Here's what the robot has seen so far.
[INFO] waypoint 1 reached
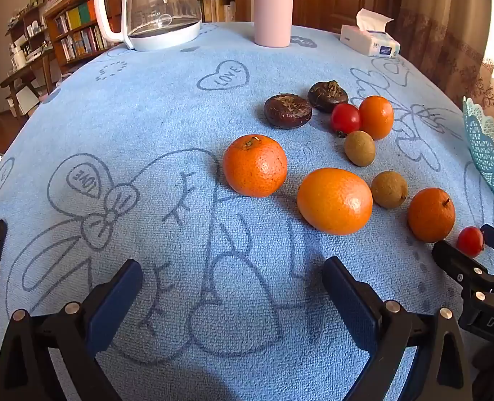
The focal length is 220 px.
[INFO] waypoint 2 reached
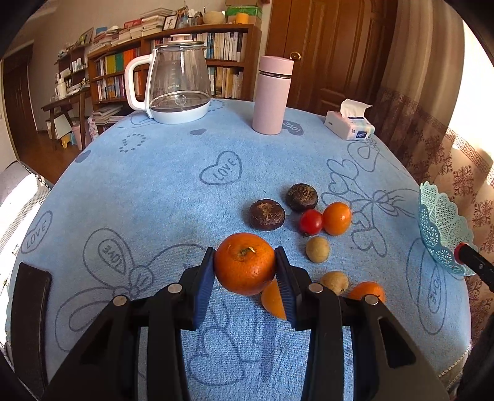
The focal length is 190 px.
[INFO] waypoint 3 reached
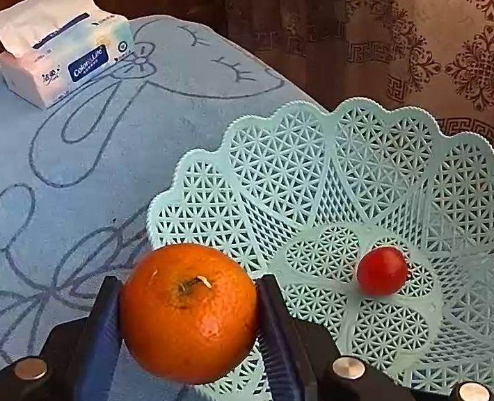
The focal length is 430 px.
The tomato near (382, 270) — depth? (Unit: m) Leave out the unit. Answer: 0.209
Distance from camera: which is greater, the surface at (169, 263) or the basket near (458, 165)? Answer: basket near (458, 165)
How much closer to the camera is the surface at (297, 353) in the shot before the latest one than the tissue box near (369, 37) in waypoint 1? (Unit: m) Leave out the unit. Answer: 0.185
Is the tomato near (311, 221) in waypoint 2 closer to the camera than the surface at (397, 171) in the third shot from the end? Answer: No.
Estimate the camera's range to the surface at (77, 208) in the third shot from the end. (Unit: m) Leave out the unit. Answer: 0.120
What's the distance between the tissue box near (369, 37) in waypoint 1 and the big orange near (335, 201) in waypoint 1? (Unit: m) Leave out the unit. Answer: 0.432
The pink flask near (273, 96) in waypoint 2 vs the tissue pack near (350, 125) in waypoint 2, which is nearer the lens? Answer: pink flask
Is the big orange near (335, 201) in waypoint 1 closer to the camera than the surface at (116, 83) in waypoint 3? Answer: Yes.
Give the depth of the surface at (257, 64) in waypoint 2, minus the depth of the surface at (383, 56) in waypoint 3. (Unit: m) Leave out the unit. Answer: 0.149
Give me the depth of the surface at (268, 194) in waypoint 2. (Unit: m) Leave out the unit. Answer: 0.248
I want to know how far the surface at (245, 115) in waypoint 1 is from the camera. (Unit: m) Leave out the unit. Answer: 0.183
